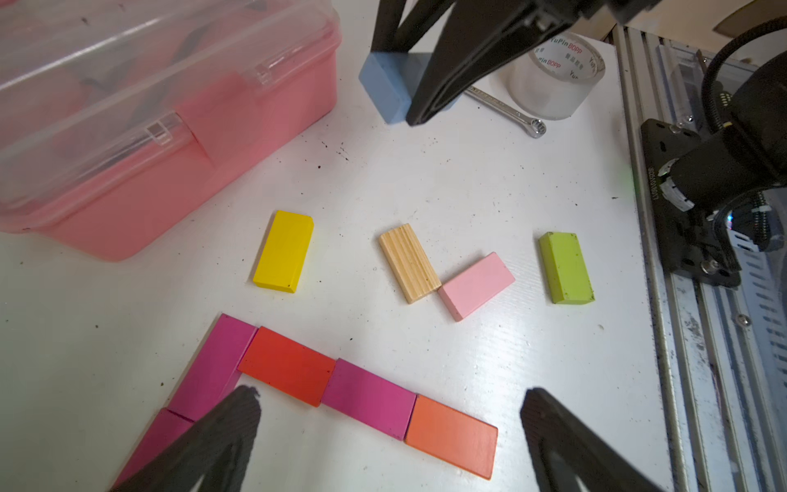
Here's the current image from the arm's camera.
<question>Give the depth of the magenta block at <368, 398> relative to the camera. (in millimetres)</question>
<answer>About 186 millimetres</answer>
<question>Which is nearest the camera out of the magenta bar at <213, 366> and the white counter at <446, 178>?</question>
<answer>The magenta bar</answer>
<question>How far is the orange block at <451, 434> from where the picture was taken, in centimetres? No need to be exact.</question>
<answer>About 18 centimetres</answer>
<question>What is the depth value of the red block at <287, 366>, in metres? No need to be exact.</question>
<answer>About 0.19 metres</answer>
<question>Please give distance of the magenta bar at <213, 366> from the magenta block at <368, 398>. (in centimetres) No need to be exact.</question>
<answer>About 10 centimetres</answer>
